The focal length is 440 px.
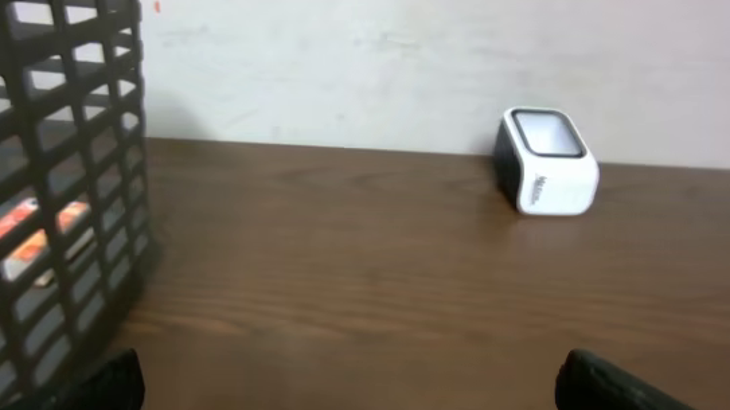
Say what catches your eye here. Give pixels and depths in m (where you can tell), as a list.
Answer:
- basket wall (35, 206)
- scanner (546, 163): 0.477 m

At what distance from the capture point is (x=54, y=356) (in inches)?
9.13

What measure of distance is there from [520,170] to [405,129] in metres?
0.19

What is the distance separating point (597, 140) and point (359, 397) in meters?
0.55

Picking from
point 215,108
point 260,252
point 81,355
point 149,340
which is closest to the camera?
point 81,355

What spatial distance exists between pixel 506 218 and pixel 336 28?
306 millimetres

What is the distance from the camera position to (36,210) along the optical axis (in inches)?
7.87

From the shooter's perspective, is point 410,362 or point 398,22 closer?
point 410,362

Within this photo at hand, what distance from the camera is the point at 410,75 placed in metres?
0.58

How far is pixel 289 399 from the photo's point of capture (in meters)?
0.27

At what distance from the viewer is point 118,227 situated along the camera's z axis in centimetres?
29.3

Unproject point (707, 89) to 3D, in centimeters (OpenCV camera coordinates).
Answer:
(47.1, -15.9, 61.9)

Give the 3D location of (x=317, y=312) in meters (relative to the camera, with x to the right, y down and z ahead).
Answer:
(-0.037, 0.084, 0.337)

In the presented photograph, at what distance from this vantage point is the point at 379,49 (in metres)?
0.56

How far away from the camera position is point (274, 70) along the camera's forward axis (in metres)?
0.56

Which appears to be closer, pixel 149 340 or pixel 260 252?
pixel 149 340

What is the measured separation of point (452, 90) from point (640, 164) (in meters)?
0.32

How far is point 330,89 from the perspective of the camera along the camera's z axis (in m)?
0.58
